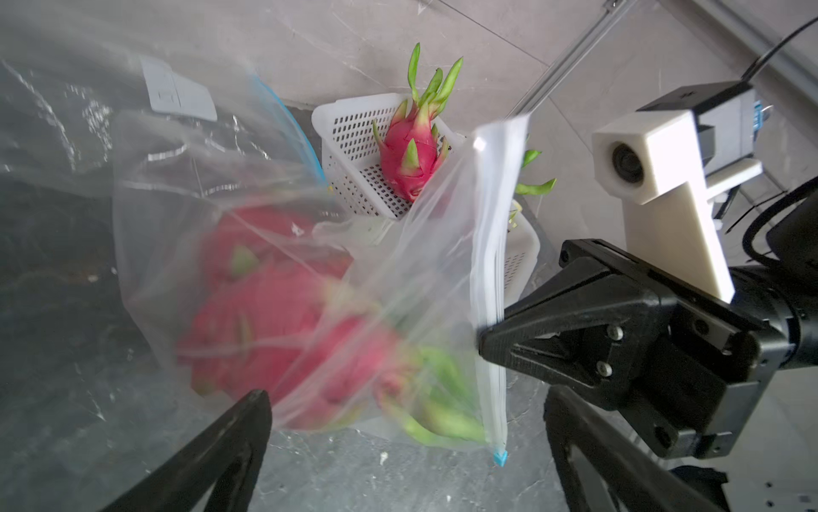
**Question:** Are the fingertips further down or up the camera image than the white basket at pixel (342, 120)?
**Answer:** In the camera image, the fingertips appear further down.

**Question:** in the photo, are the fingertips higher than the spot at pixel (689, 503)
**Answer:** Yes.

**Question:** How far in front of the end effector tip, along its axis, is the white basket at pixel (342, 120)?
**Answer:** Roughly 14.7 inches ahead of the tips.

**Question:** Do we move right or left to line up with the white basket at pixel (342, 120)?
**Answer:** My answer: left.

